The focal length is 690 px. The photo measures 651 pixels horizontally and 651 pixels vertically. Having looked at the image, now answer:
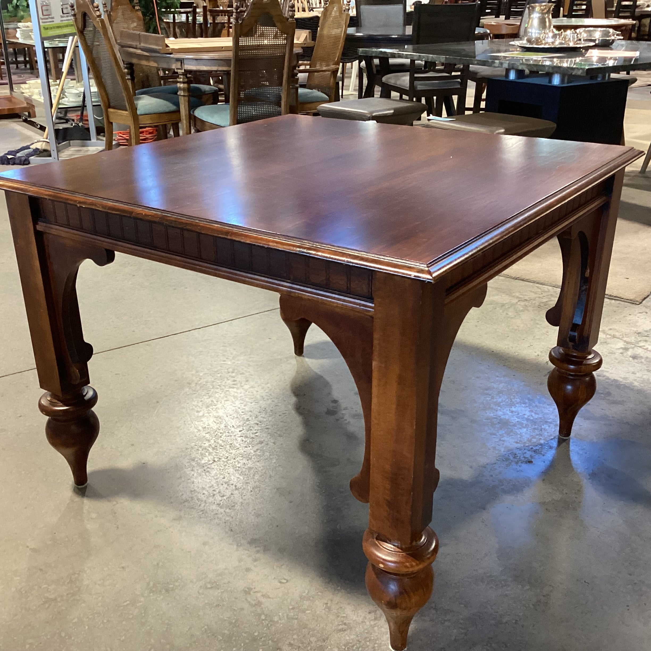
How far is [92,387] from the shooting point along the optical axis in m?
1.47

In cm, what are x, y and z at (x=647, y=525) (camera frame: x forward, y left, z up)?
(134, -62, -39)

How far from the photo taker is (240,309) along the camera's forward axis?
236 centimetres

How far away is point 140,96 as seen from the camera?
4.19 metres

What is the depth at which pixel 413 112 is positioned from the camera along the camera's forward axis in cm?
353

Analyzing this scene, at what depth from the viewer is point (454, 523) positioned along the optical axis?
1.35 metres

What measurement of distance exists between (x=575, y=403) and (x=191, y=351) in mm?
1080

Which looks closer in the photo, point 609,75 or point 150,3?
point 609,75

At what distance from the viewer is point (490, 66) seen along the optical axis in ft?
11.6

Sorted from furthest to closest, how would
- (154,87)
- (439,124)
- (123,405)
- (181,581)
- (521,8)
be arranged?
1. (521,8)
2. (154,87)
3. (439,124)
4. (123,405)
5. (181,581)

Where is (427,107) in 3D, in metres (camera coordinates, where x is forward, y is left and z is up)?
(5.45, -0.80, 1.72)

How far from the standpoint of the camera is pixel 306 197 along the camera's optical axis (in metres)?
1.03

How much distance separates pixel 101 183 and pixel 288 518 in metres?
0.72

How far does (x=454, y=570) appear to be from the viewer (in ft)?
4.03

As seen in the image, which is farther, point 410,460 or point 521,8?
point 521,8

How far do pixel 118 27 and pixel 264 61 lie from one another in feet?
6.43

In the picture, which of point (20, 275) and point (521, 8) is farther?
point (521, 8)

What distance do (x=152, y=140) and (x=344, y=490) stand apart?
400cm

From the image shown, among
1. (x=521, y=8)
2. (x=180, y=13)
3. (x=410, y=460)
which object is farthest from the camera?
(x=521, y=8)

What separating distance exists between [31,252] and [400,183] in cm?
63

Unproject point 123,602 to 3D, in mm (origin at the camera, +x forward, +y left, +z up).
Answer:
(1159, 337, -463)

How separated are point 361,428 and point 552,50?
8.53 feet

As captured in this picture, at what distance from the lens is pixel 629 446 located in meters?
1.59
